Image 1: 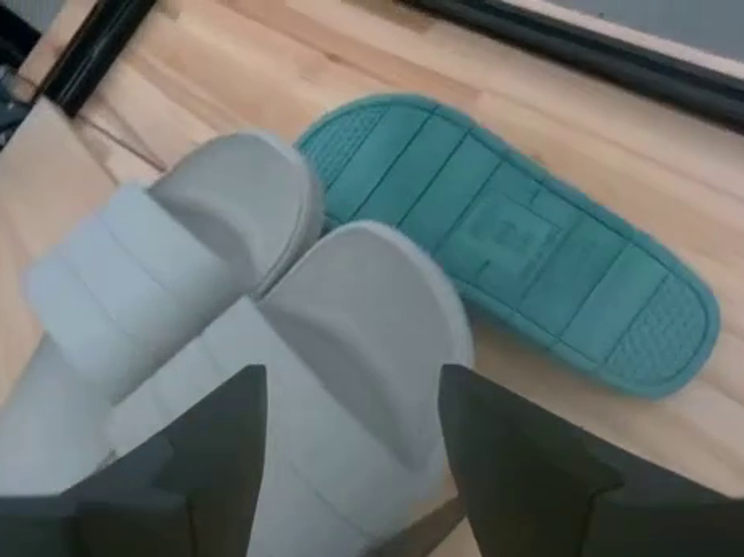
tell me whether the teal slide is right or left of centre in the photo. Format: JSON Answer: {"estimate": "right"}
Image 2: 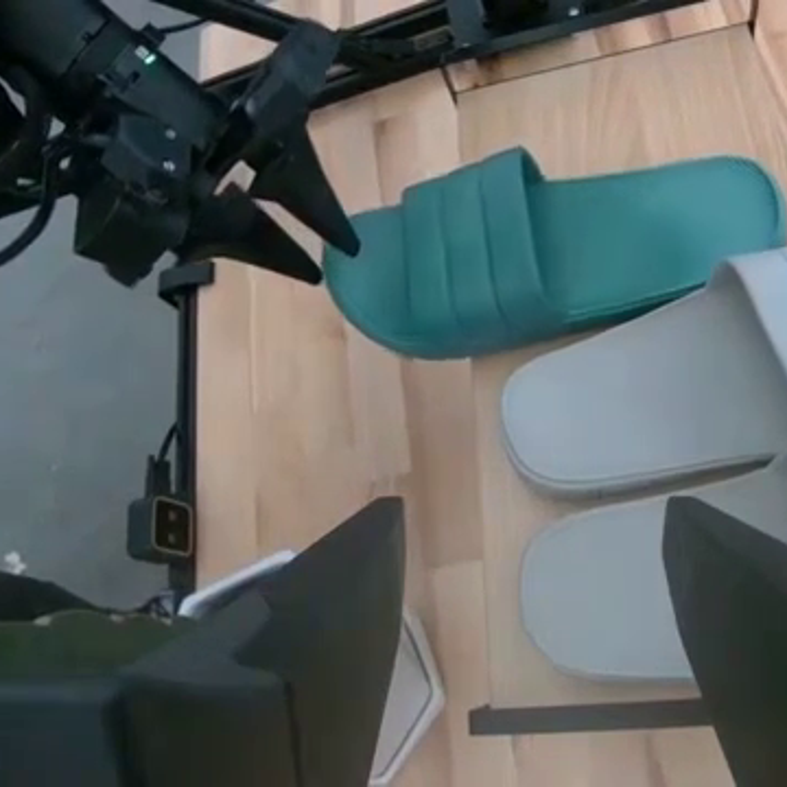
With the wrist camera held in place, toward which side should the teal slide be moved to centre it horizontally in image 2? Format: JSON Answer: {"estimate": "left"}
